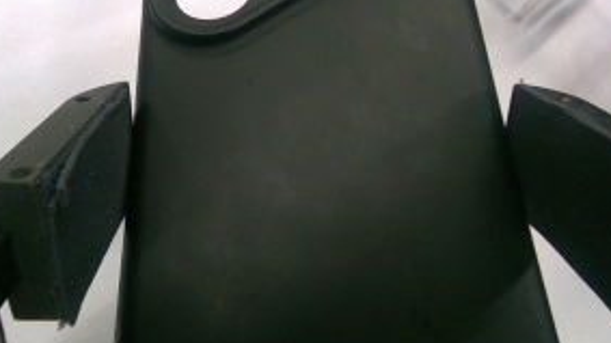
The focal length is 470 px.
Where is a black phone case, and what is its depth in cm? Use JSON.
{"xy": [329, 244], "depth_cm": 8.5}
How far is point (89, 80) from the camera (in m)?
0.195
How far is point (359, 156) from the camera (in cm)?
9.0
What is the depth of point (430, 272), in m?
0.082
